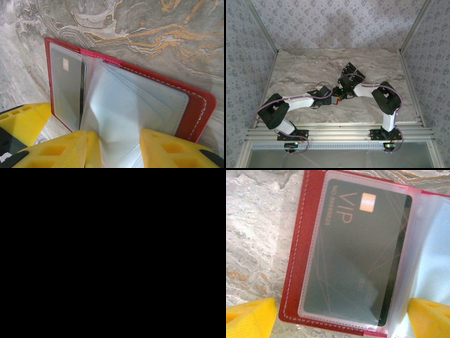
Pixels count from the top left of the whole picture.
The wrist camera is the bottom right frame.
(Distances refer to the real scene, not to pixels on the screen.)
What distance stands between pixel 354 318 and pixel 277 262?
0.210ft

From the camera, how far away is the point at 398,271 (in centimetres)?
8.8

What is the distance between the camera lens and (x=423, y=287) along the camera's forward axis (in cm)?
9.3

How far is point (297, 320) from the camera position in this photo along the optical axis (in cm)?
8.9

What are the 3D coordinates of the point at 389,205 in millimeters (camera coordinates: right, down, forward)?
(31, -31, 86)

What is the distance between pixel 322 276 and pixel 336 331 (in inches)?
1.47

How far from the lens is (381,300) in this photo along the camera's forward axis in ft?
0.288

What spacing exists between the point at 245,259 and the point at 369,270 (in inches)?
3.35

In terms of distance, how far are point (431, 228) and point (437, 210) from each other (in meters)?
0.013

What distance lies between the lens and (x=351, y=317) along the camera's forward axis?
8.8cm

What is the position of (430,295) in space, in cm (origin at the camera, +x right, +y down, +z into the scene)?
(6.2, 2.8, 9.3)

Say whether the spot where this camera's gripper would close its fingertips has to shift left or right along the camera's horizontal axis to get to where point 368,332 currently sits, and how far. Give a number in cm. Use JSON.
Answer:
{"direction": "right", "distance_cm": 1.7}

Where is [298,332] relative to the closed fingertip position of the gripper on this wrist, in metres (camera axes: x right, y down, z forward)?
(-0.030, 0.021, 0.003)

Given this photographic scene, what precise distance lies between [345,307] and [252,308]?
0.053 m

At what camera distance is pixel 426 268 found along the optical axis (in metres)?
0.093

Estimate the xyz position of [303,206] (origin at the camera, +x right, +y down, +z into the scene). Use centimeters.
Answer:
(-2.3, -3.1, 8.8)

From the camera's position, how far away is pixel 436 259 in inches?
3.63

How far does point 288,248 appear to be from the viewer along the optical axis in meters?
0.095

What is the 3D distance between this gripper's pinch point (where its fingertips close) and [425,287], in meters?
0.058

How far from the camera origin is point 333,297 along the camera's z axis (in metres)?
0.087

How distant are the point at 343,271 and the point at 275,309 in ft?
0.179

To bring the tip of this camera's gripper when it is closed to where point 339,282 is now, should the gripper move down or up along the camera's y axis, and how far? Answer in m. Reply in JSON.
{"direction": "up", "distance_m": 0.017}
